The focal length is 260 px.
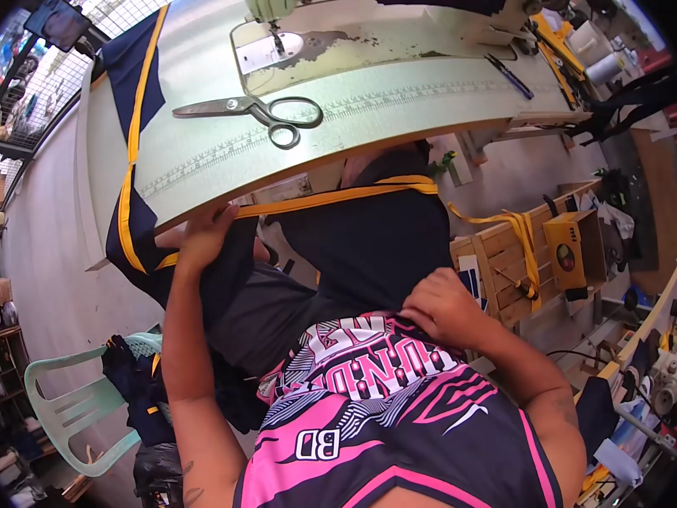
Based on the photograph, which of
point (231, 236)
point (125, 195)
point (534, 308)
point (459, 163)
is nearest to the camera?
point (125, 195)

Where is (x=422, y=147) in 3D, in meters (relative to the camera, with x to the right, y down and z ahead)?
(0.159, -0.199, 0.441)

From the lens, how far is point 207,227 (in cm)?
34.4

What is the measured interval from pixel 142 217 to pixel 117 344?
0.60 meters

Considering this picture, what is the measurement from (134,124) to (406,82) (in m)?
0.41

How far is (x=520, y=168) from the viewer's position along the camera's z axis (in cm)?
96.2

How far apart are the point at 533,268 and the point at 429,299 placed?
51.0cm

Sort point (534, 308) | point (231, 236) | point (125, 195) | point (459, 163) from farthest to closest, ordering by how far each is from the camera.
point (459, 163) → point (534, 308) → point (231, 236) → point (125, 195)

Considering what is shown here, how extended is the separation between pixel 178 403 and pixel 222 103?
41.8 centimetres

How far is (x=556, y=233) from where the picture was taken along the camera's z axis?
0.54 meters

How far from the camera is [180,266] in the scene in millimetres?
327

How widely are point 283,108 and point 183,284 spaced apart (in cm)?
27.7

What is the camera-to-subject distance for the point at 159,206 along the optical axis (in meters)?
0.29

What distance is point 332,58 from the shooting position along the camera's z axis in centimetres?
28.4

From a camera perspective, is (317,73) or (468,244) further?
(468,244)

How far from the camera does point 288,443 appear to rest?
20.4 cm

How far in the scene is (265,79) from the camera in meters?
0.28

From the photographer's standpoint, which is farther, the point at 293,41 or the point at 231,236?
the point at 231,236

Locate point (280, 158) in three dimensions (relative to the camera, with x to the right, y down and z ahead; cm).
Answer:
(-6.8, -11.4, 29.1)

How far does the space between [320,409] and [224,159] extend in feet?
1.04

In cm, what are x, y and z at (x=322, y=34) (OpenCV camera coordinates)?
(-2.1, -32.5, 28.2)

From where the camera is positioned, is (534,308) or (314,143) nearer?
(314,143)

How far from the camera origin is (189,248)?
1.087ft
